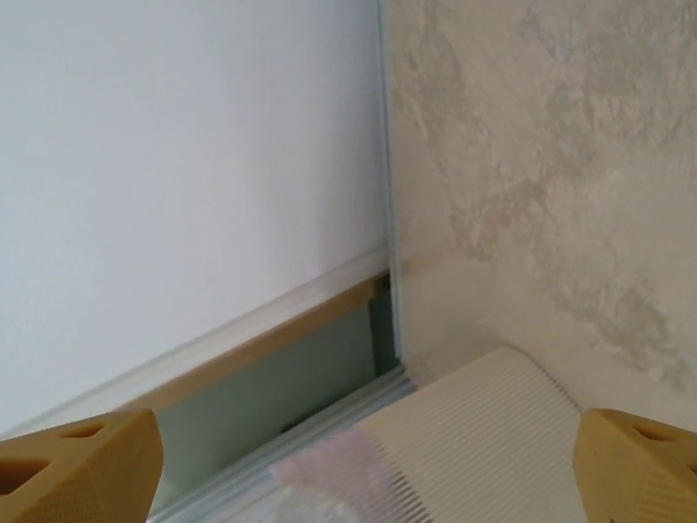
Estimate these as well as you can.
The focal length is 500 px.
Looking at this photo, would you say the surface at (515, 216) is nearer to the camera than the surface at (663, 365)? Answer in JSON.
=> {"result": false}
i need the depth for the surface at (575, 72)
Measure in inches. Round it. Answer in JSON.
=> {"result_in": 14}
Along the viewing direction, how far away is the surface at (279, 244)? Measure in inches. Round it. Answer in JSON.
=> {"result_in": 30}
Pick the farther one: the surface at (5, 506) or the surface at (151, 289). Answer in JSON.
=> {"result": "surface at (151, 289)"}
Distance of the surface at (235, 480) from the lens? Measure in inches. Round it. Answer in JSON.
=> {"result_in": 37}
